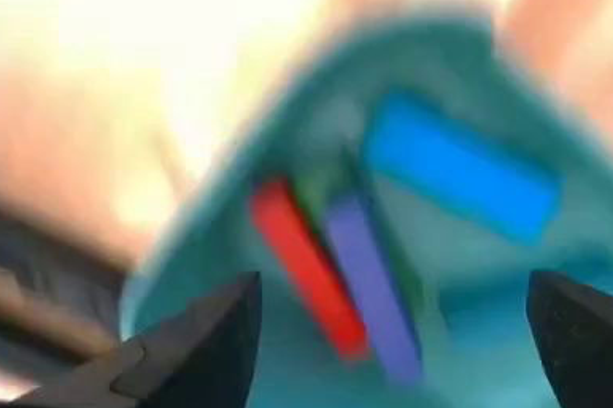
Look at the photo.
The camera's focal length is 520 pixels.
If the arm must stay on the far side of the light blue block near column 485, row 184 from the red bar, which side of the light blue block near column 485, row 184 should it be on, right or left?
right

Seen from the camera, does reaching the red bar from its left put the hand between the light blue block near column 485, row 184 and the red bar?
no

